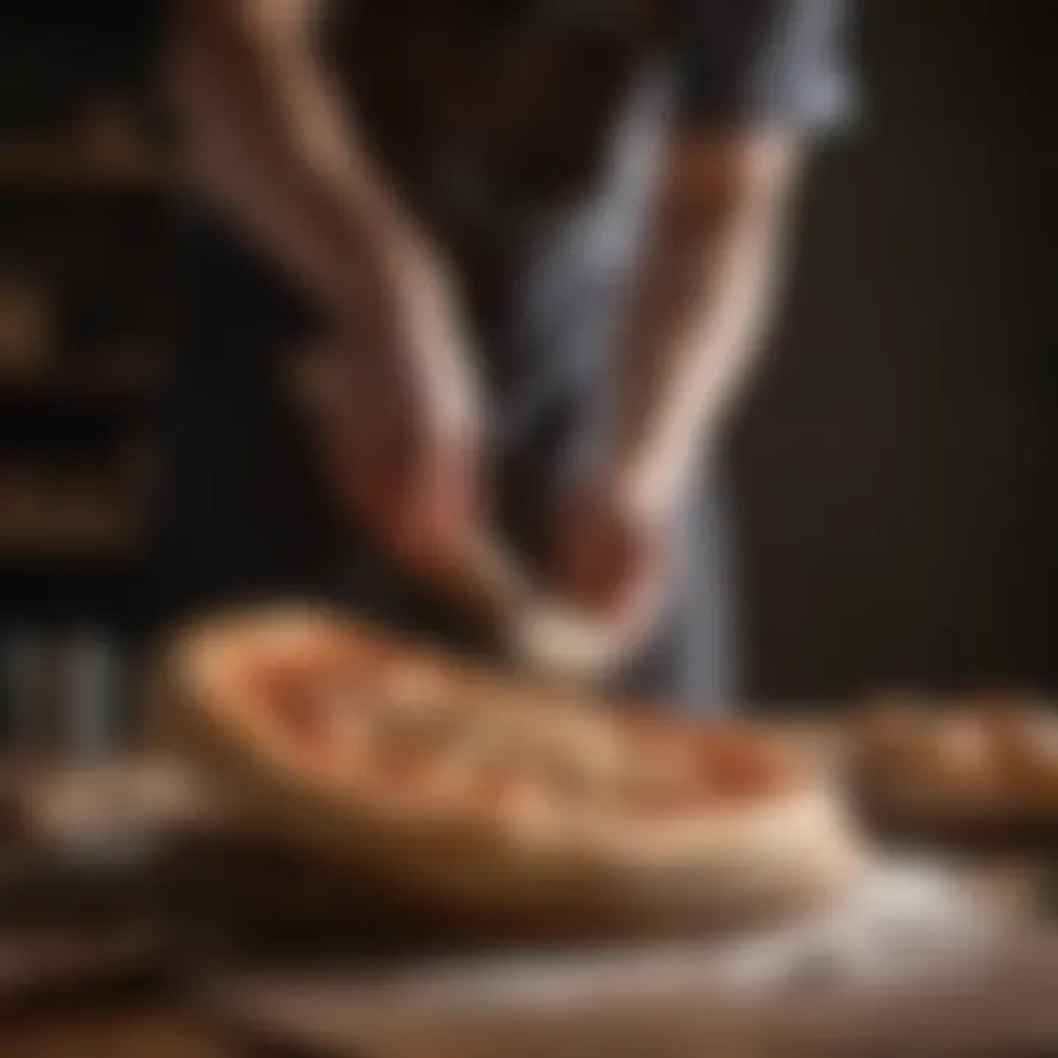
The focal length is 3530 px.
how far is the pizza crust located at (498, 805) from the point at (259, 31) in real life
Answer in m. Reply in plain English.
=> Somewhere around 0.6 m.
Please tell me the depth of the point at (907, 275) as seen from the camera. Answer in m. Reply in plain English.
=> The camera is 2.1 m from the point at (907, 275).
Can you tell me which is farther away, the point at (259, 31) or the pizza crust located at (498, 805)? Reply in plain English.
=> Farther: the point at (259, 31)
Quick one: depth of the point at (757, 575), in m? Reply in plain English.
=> Estimated at 2.1 m.
